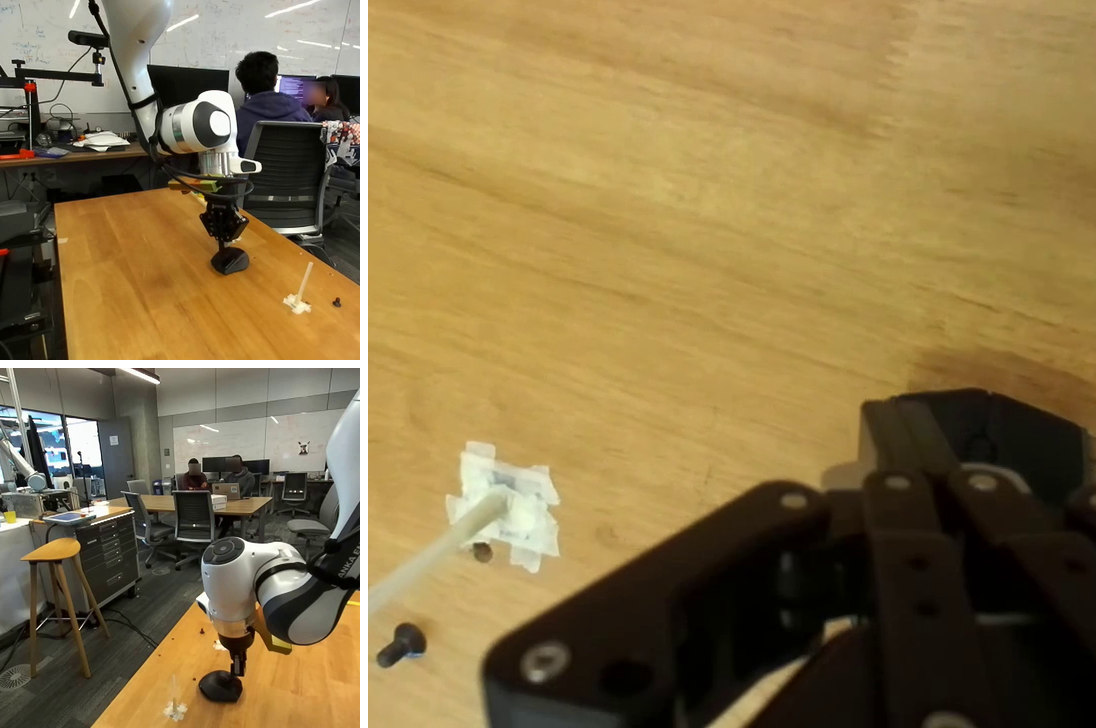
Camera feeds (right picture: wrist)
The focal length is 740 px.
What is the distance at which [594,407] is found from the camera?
0.260 m

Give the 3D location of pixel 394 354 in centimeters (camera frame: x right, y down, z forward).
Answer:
(-12.7, -0.4, 28.5)

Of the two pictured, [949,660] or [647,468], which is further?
[647,468]

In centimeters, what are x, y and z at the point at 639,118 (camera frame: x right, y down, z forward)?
(-2.8, -7.6, 23.1)

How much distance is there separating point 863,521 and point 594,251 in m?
0.157

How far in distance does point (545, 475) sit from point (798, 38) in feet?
0.562

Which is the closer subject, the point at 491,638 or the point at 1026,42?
the point at 1026,42

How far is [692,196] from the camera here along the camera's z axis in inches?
9.10

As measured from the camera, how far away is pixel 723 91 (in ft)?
0.723

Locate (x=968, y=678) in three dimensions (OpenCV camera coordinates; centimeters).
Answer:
(2.4, 3.2, 7.4)

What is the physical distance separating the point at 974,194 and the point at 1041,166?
1.8cm

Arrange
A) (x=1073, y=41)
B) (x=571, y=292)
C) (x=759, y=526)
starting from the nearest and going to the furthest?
(x=759, y=526) → (x=1073, y=41) → (x=571, y=292)

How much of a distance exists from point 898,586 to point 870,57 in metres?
0.160

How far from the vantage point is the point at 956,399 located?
0.199 meters

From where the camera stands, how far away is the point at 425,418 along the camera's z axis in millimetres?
286

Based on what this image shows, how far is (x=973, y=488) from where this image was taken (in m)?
0.124

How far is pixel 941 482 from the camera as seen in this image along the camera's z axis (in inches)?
5.16

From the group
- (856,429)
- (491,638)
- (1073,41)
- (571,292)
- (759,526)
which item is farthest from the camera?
(491,638)

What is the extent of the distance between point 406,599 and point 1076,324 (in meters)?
0.276

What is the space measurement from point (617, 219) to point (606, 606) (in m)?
0.167

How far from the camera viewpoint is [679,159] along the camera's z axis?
0.230m

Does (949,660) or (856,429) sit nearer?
(949,660)

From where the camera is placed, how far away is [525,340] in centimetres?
26.4
